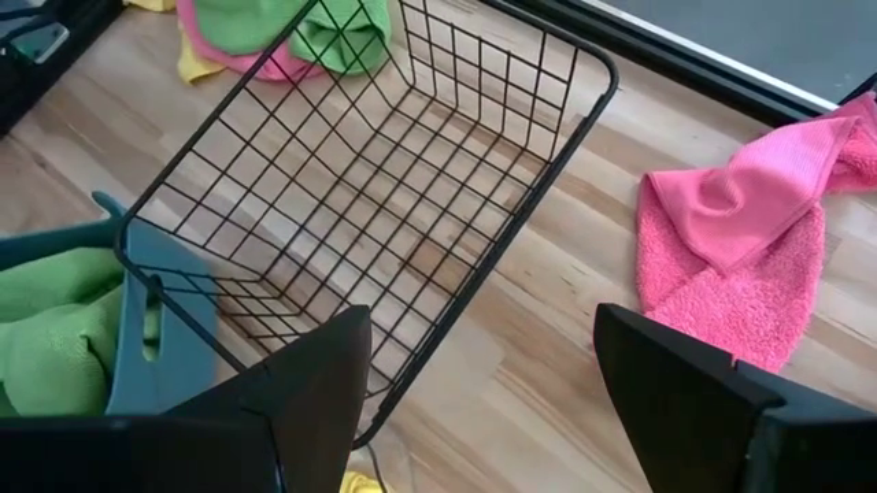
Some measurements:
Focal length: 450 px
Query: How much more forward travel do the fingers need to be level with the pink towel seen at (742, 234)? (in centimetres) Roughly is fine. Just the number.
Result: 22
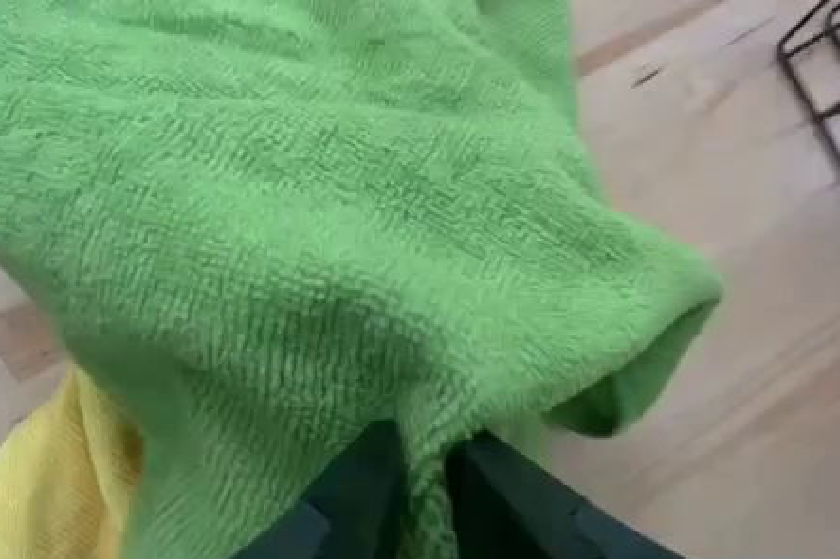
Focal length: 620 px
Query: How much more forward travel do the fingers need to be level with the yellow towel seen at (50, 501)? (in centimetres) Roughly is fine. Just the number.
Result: 6
